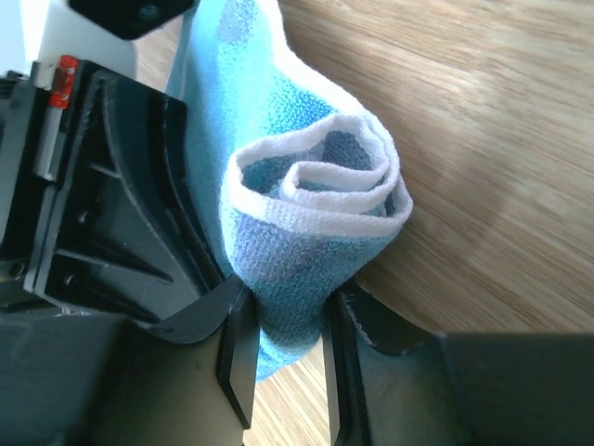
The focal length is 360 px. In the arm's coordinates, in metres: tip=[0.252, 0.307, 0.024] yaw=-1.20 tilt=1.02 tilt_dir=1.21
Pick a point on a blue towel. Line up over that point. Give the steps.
Blue towel: pixel (302, 197)
Where the gripper would land: (317, 258)
Offset right in the image ≈ 0.041 m (measured parallel to the ground, though from here the point appears left of the landing spot)
Offset up in the image ≈ 0.040 m
Image right, in the arm's axes = (cos(yaw), sin(yaw)) = (cos(-1.20), sin(-1.20)) = (0.362, -0.932)
Image up, in the arm's axes = (-sin(yaw), cos(yaw)) = (0.932, 0.362)
Move = offset right × image right + offset up × image up = 0.041 × (0.362, -0.932) + 0.040 × (0.932, 0.362) = (0.052, -0.024) m
Goal = tip + move = (0.252, 0.307) + (0.052, -0.024) = (0.304, 0.283) m
Length of the move = √(0.052² + (-0.024)²) = 0.057 m
Lined up already (within 0.02 m)? 0.057 ≥ 0.02, so no
